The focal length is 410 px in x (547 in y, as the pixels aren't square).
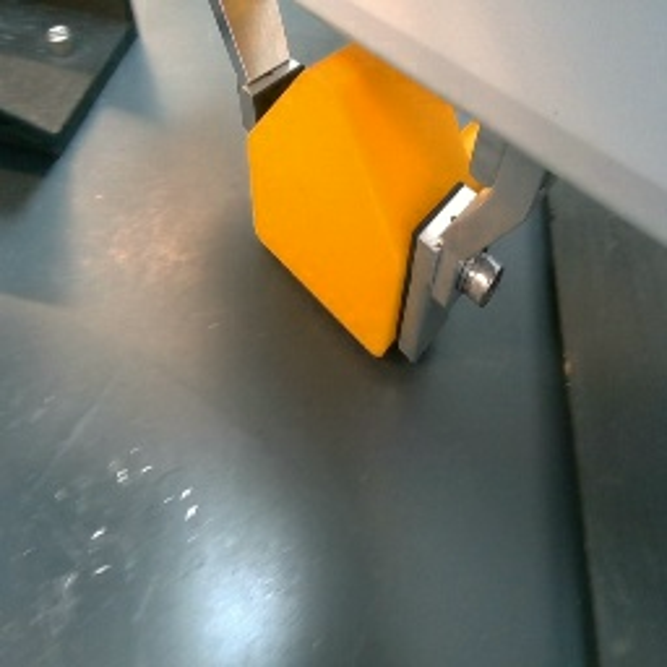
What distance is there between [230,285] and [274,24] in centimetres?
7.0

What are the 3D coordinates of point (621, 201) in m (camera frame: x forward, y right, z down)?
(0.061, 0.044, -0.015)

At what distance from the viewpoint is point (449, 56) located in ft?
0.231

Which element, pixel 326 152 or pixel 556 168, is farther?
pixel 326 152

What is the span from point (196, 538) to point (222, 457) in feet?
0.060

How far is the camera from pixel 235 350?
13.8 cm

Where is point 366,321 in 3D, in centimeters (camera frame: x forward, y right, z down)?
(13.6, 1.3, -0.3)

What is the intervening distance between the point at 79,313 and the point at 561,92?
148 mm

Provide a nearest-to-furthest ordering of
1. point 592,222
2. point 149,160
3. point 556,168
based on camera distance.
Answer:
1. point 556,168
2. point 592,222
3. point 149,160

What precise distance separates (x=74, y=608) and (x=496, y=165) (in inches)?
5.20

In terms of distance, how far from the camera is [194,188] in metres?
0.169

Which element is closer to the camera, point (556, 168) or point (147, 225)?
point (556, 168)

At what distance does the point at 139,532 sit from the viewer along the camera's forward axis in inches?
4.43

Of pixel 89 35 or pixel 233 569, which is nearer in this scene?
pixel 233 569

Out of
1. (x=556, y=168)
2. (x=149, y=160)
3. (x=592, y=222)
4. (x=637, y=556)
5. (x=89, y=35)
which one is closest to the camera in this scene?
(x=556, y=168)

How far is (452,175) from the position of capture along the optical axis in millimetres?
125

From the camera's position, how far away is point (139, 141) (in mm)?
180

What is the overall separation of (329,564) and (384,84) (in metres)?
0.100

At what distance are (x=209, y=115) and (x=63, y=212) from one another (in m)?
0.071

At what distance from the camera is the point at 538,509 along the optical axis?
0.120 meters

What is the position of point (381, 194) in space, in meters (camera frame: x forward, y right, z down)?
(0.111, 0.015, -0.029)

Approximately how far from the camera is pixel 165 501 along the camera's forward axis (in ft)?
0.382

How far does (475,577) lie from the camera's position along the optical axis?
112mm
